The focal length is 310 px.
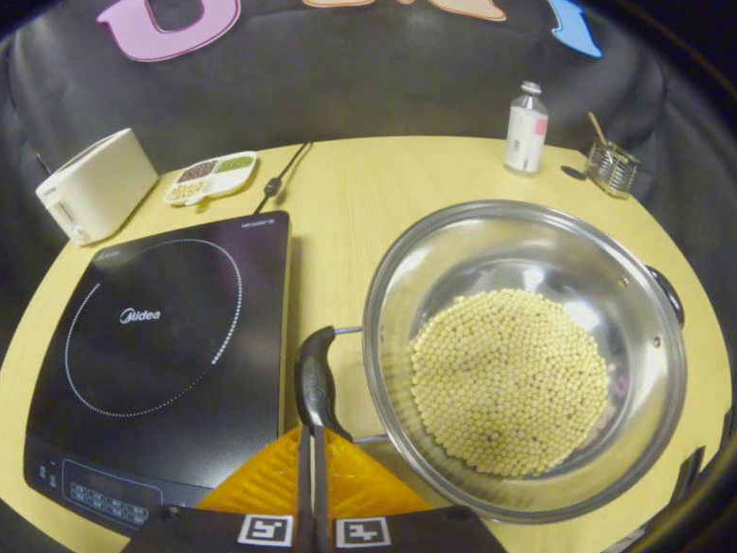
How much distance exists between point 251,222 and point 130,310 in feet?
0.50

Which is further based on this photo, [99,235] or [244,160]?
[244,160]

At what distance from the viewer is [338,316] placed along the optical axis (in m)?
0.27

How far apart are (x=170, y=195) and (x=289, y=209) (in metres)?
0.22

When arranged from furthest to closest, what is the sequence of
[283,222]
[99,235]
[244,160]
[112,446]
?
[244,160] > [99,235] > [283,222] > [112,446]

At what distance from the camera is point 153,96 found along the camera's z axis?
0.35 m

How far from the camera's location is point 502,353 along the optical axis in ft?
0.77

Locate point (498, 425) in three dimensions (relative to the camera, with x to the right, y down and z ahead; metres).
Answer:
(0.104, 0.121, 0.191)

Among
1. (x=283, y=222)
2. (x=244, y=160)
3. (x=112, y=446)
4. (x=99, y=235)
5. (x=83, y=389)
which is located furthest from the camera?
(x=244, y=160)

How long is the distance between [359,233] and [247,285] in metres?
0.16

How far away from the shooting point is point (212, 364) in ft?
0.60

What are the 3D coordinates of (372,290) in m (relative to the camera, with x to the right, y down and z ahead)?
(0.003, 0.010, 0.192)

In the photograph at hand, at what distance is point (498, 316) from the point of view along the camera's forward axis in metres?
0.26

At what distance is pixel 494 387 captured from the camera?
21.4 centimetres

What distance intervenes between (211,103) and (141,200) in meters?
0.24

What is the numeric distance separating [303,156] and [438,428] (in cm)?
52.1

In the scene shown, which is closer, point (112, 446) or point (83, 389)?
point (112, 446)

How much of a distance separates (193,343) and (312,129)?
509mm

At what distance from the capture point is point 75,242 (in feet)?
1.11

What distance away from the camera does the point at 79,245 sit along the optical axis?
0.37m

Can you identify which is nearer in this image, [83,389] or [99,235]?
[83,389]

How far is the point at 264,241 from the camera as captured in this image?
0.877 ft

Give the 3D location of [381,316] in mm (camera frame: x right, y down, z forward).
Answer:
(8, 28, 187)
